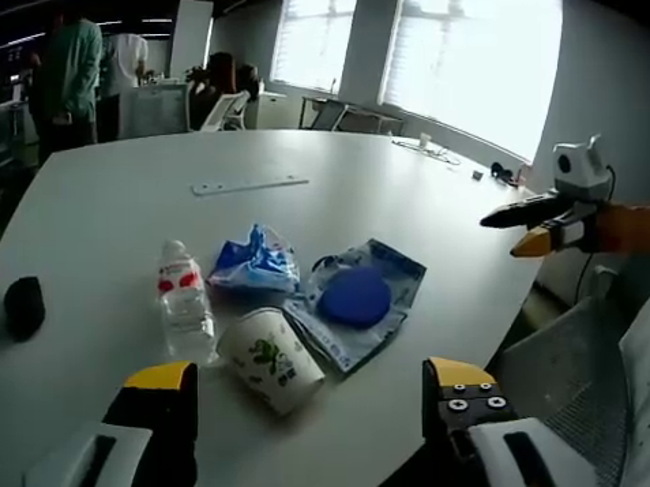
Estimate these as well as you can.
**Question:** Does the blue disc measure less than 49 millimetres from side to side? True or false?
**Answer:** false

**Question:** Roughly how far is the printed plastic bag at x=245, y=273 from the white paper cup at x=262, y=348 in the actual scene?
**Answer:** 104 millimetres

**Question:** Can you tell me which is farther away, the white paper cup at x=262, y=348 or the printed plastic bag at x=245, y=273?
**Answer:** the printed plastic bag

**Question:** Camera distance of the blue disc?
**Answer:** 345 millimetres

